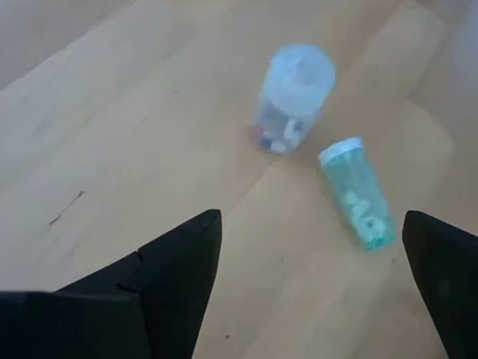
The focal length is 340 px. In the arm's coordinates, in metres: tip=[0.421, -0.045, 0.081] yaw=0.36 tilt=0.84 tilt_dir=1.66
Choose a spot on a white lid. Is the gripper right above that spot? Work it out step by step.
White lid: at (352, 143)
Going straight down, the gripper lands at: (255, 273)
Offset right in the picture ≈ 0.050 m
Offset up in the picture ≈ 0.073 m
Picture right, in the arm's axes = (cos(yaw), sin(yaw)) = (cos(0.36), sin(0.36)) = (0.936, 0.352)
Picture up, in the arm's axes = (-sin(yaw), cos(yaw)) = (-0.352, 0.936)
Move = offset right * picture right + offset up * picture up = 0.050 * (0.936, 0.352) + 0.073 * (-0.352, 0.936) = (0.021, 0.086) m
Goal = tip + move = (0.421, -0.045) + (0.021, 0.086) = (0.442, 0.041) m
Length of the move = sqrt(0.021^2 + 0.086^2) = 0.089 m
Lined up (within 0.02 m)? 0.089 >= 0.02, so no
